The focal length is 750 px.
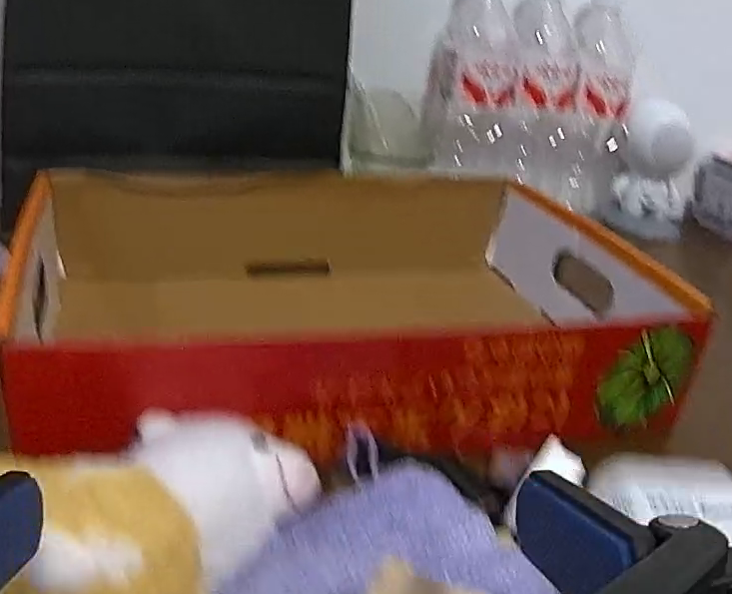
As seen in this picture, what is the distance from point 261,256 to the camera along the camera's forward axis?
0.494 meters

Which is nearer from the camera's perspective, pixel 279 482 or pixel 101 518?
pixel 101 518

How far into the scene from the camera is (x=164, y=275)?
477 mm

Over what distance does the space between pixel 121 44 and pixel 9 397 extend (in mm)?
321

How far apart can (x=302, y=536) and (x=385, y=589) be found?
7.3 centimetres

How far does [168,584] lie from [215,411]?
0.097 metres

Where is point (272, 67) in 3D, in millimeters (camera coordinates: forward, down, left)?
(515, -164, 65)

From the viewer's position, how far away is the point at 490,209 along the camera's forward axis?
53.6 cm

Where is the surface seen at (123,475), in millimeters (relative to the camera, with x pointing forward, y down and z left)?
(200, 51, 68)

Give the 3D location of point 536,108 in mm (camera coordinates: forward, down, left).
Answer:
(642, -167, -154)

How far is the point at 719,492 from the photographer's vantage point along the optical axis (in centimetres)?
25.2

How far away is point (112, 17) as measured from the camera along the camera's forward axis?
0.475m

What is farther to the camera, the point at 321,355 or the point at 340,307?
the point at 340,307

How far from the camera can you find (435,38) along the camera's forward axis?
0.651 metres

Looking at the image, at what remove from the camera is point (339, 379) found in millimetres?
286

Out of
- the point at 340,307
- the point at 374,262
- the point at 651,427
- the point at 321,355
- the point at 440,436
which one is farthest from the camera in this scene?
the point at 374,262

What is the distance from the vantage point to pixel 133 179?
1.460 ft

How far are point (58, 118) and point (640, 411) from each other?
41.9 centimetres

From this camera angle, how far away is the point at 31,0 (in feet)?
1.478

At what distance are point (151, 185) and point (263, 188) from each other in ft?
0.238

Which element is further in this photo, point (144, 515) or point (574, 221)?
point (574, 221)

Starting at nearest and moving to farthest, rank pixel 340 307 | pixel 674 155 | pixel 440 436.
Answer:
1. pixel 440 436
2. pixel 340 307
3. pixel 674 155

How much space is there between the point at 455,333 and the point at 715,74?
0.623 metres
